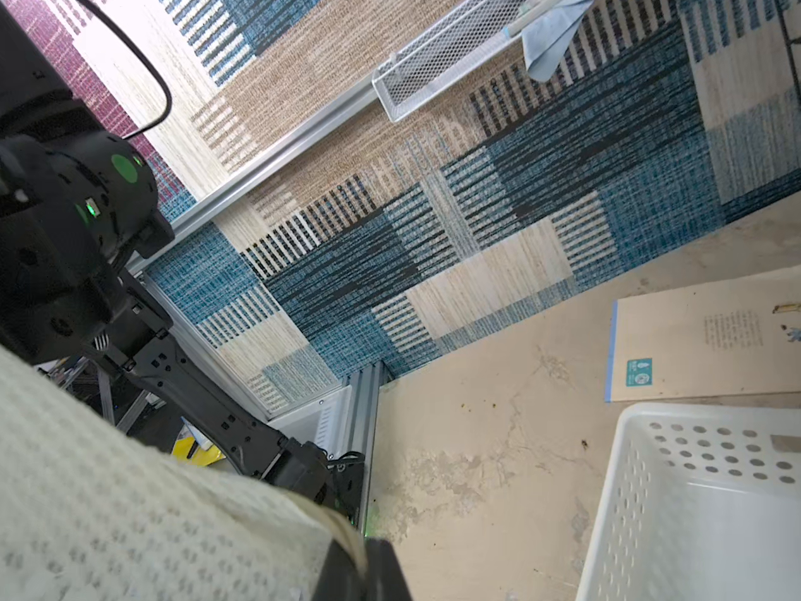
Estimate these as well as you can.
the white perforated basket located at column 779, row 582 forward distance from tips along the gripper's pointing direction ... 0.134 metres.
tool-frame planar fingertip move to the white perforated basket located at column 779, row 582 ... Right by 0.295 metres, down by 0.200 metres.
